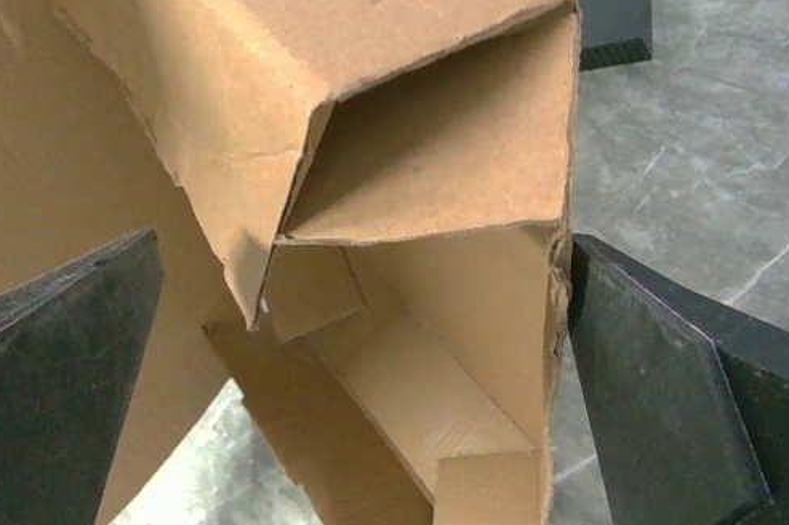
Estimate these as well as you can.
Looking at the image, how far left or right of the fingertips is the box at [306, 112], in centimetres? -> 0.9 to the left
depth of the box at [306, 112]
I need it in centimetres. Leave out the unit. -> 12.7
